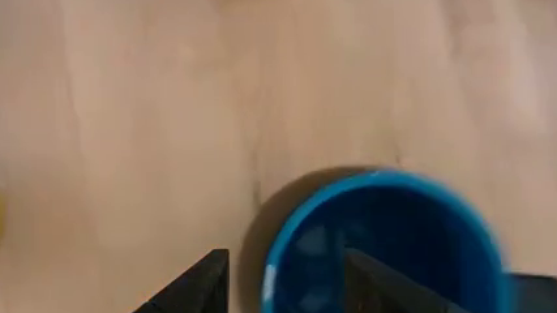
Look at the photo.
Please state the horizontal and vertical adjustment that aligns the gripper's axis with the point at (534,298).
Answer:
16.8 cm right / 9.5 cm down.
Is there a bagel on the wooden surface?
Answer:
No, there is no bagel in view.
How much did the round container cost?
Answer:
The photo can't tell us what it cost.
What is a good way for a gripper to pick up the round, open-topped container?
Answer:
Pinch its rim
